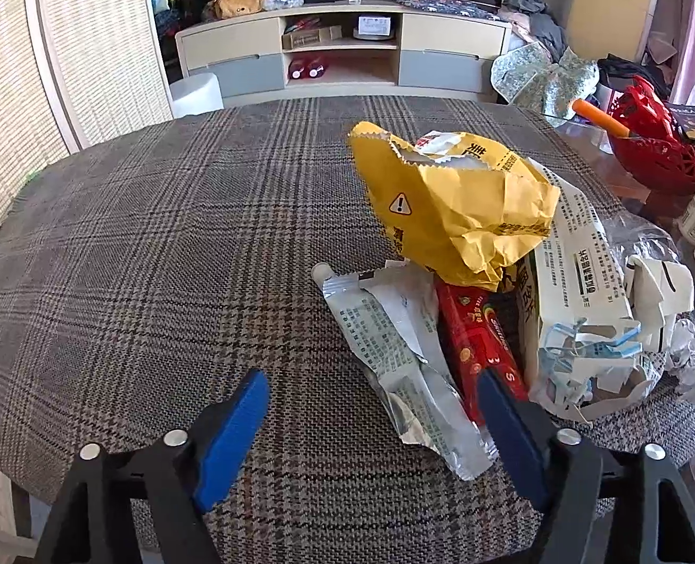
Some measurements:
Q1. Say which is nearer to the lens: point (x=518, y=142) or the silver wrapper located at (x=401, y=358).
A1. The silver wrapper located at (x=401, y=358)

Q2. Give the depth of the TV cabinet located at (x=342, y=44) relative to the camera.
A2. 46.2in

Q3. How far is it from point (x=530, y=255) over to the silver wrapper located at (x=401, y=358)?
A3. 4.0in

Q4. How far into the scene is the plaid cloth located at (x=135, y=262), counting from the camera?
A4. 9.8in

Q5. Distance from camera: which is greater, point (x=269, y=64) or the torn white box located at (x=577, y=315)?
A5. Point (x=269, y=64)

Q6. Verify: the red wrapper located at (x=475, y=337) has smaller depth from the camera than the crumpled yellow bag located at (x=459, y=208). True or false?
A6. False

